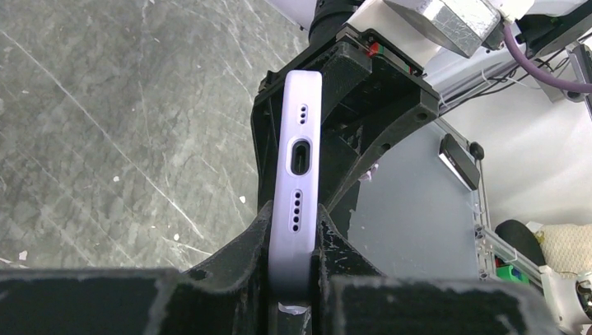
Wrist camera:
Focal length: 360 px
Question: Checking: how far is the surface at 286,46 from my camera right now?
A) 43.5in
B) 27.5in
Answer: B)

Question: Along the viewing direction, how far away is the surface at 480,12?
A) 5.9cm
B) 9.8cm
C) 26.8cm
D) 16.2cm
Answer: D)

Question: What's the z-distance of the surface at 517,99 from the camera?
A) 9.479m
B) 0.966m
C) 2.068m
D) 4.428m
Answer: B)

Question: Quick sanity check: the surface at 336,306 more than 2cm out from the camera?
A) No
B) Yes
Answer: B)

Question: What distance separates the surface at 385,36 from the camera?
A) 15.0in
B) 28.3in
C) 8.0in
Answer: C)

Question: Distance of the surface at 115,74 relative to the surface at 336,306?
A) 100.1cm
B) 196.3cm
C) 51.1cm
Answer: C)

